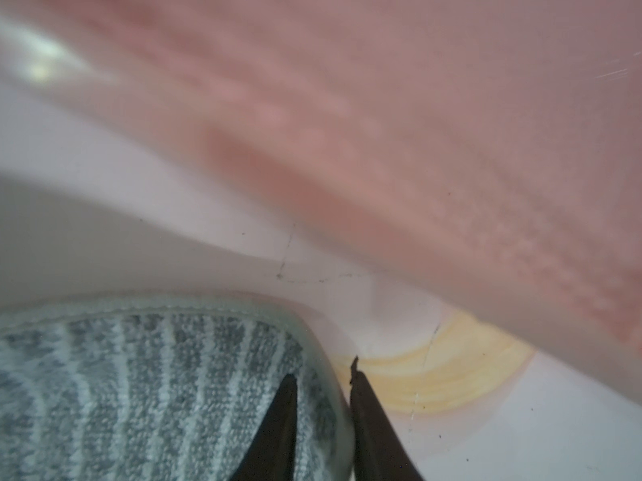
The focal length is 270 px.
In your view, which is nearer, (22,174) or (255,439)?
(255,439)

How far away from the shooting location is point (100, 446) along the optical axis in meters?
0.092

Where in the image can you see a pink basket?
(481, 125)

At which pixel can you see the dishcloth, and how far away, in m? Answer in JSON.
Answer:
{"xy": [127, 374], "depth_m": 0.095}

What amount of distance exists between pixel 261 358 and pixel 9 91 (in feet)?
0.405

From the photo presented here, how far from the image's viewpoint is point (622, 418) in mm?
191

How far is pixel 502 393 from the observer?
160 mm

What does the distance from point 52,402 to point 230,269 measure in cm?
6.7

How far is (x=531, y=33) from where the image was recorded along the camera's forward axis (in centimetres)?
13.3

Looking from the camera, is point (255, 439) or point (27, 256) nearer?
point (255, 439)

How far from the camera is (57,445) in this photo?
0.288 ft

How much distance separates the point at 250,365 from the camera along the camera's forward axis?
111 millimetres

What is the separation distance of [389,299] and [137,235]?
0.374ft

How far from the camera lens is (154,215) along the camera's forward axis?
104mm

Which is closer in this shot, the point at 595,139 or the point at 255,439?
the point at 255,439

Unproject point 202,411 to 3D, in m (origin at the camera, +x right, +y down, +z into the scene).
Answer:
(-0.046, 0.062, 0.106)

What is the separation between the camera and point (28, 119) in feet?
0.299

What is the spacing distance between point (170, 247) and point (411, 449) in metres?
0.157

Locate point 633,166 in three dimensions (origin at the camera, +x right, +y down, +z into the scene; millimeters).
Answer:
(182, -40, 156)
